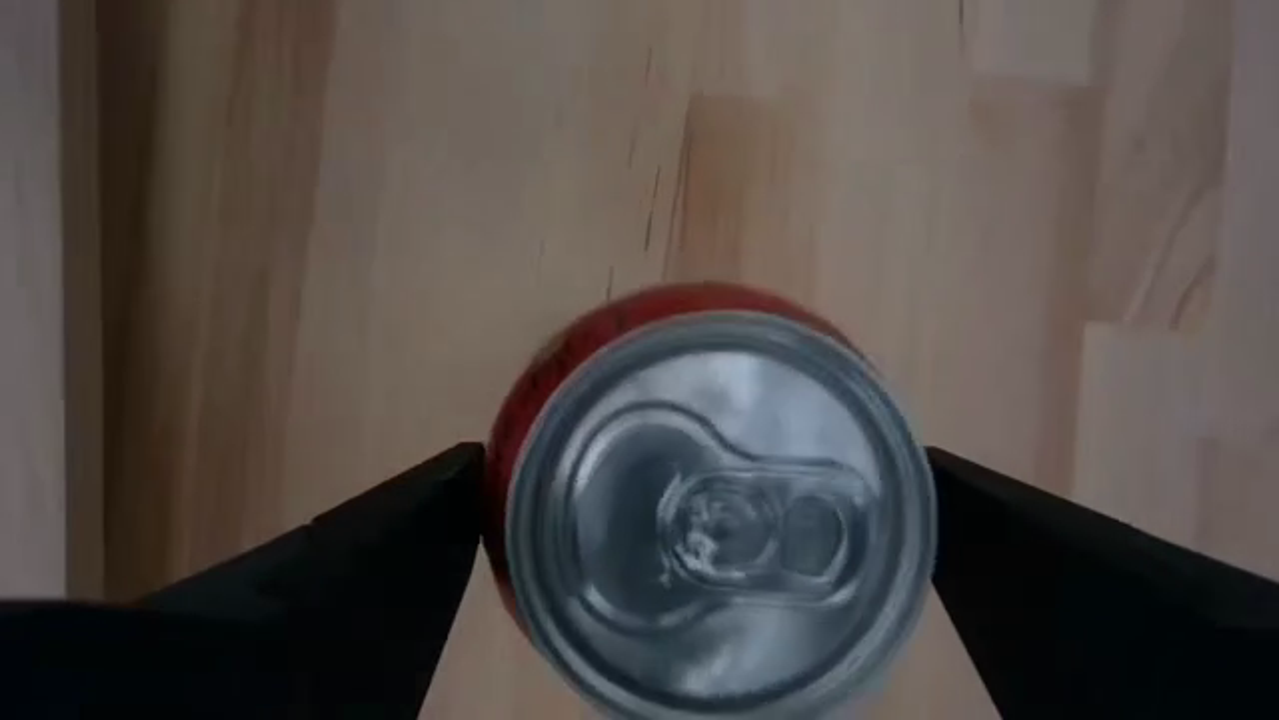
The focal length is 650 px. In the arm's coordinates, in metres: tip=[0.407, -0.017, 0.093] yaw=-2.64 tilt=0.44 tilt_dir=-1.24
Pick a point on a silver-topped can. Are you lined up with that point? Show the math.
Silver-topped can: pixel (712, 529)
Spot straight below the gripper: (703, 479)
Gap right in the image ≈ -0.003 m
Gap up in the image ≈ -0.004 m
Image right, in the arm's axes = (cos(yaw), sin(yaw)) = (cos(-2.64), sin(-2.64)) = (-0.877, -0.481)
Image up, in the arm's axes = (-sin(yaw), cos(yaw)) = (0.481, -0.877)
Move = gap right * image right + gap up * image up = -0.003 * (-0.877, -0.481) + (-0.004) * (0.481, -0.877) = (0.001, 0.005) m
New position = tip + move = (0.407, -0.017) + (0.001, 0.005) = (0.408, -0.012) m
Length of the move = sqrt(0.001^2 + 0.005^2) = 0.005 m
Lined up (within 0.02 m)? 0.005 < 0.02, so yes
